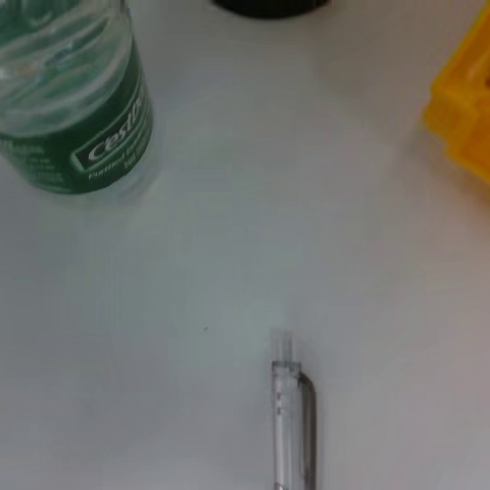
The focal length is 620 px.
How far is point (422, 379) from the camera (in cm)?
23.7
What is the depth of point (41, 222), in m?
0.264
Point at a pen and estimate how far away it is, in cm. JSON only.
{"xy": [293, 428], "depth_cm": 23.5}
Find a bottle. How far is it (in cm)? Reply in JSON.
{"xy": [45, 91], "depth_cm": 16.9}
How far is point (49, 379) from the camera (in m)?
0.249
